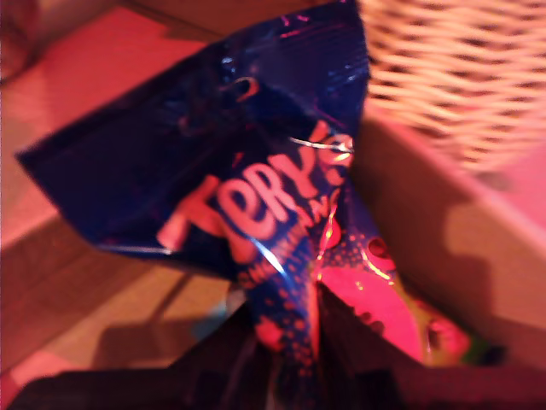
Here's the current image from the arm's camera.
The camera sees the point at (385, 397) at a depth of 0.060 metres.
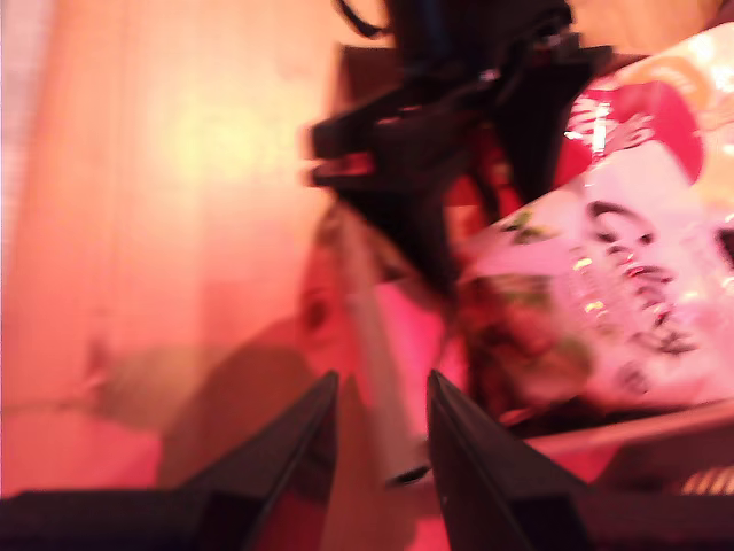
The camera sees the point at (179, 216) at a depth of 0.260 metres.
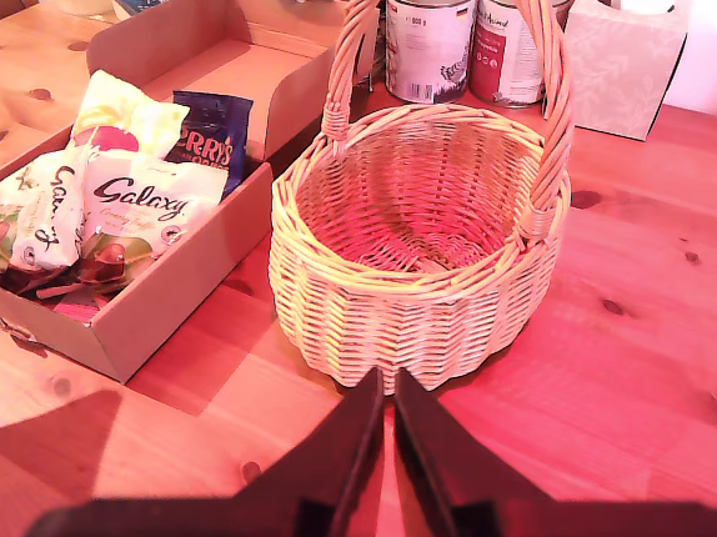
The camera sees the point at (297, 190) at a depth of 0.372 metres.
